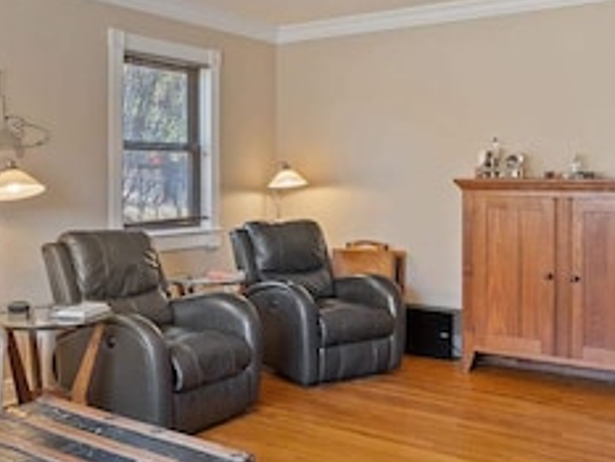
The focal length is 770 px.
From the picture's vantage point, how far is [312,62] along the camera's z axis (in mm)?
6195

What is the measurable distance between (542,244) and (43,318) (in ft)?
10.0

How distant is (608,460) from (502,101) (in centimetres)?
258

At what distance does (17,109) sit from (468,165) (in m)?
3.14

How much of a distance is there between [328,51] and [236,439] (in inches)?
134

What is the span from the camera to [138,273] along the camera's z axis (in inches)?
164

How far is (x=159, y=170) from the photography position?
5.39 m

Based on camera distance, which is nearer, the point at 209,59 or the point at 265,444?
the point at 265,444

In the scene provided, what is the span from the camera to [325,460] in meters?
3.56

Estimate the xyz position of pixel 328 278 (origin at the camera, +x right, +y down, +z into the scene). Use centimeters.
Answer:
(12, 31, 532)

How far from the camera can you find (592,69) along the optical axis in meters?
5.12

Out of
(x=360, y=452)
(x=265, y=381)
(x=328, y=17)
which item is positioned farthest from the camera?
(x=328, y=17)

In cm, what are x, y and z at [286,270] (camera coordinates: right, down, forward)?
(-16, 25, 516)

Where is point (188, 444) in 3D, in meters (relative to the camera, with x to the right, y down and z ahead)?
(-0.34, 0.59, 2.15)

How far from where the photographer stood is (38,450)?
6.71 ft

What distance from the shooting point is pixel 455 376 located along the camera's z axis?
5.11 m

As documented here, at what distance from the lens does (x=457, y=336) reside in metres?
5.46

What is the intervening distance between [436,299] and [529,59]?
1833 millimetres

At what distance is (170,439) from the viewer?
86.0 inches

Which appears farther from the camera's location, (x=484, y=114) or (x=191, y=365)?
(x=484, y=114)

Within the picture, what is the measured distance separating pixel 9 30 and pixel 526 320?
360 centimetres

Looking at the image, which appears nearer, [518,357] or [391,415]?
[391,415]

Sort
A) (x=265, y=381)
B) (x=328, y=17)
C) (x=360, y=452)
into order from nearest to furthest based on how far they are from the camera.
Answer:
(x=360, y=452)
(x=265, y=381)
(x=328, y=17)
